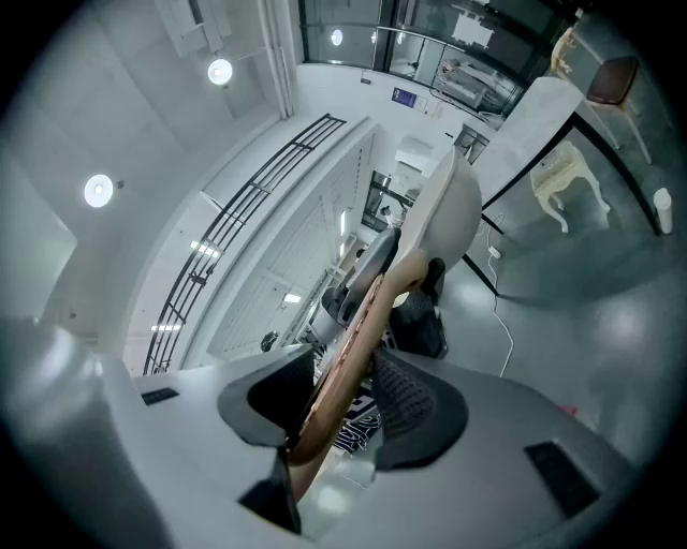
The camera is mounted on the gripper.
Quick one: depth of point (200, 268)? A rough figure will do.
2.10 m
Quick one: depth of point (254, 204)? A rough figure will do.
2.27 m
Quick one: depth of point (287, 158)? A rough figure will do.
2.48 m
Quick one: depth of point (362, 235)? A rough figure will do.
6.25 m
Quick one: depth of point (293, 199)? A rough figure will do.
2.08 m
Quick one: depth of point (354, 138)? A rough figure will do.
2.39 m
